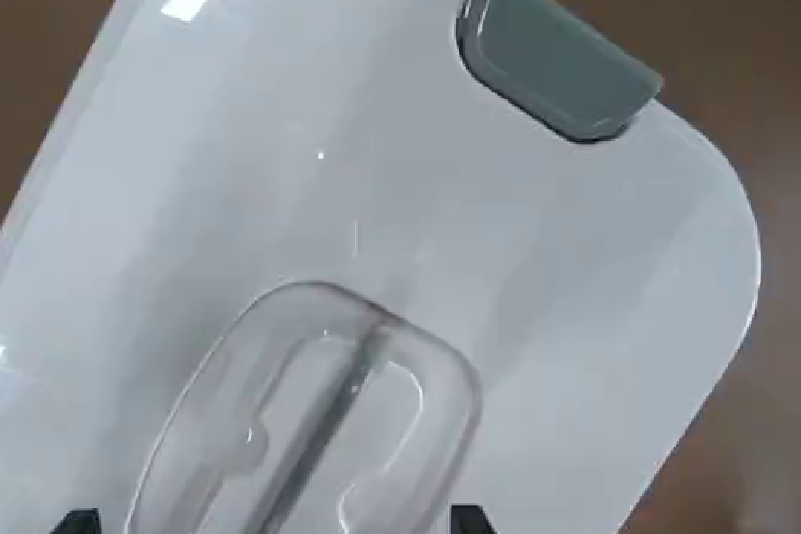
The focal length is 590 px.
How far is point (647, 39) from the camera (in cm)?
18.2
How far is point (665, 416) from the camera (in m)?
0.206
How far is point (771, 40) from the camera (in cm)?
18.6
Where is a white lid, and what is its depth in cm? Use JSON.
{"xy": [541, 285], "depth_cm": 19.1}
